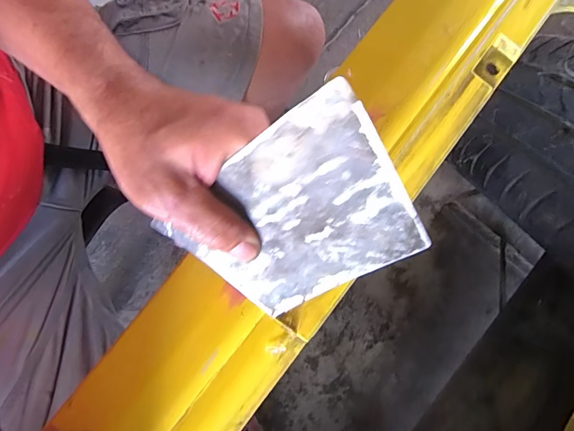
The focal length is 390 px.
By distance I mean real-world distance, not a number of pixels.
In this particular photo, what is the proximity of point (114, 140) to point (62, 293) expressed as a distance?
1.016 feet

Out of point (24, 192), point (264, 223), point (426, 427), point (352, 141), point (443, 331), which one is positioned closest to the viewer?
point (352, 141)

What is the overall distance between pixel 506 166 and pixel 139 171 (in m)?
0.416

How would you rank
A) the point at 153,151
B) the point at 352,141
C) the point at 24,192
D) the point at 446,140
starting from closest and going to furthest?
the point at 352,141
the point at 153,151
the point at 446,140
the point at 24,192

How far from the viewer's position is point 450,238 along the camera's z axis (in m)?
1.009

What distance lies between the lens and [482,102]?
30.0 cm

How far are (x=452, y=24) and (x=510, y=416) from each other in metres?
0.421

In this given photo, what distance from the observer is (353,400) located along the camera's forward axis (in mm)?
908

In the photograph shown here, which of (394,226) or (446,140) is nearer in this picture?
(394,226)

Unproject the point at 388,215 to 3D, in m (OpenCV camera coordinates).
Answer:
(0.051, 0.000, 0.195)

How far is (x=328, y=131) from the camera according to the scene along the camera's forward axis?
0.176 metres

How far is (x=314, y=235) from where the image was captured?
21.7 centimetres

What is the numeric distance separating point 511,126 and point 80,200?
51.6 cm

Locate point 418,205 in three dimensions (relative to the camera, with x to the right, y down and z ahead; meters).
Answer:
(0.341, -0.026, 1.016)

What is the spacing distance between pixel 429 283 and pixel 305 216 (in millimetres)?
841

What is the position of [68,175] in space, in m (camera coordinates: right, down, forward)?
(-0.243, -0.045, 0.431)

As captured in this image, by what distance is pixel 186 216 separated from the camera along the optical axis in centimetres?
20.1

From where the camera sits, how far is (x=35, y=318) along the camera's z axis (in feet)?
1.326

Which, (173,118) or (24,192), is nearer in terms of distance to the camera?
(173,118)

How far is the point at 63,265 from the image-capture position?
1.462 ft

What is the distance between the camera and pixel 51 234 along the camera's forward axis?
1.425 feet

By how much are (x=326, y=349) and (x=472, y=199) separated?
52.3cm

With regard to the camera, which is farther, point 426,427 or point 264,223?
point 426,427
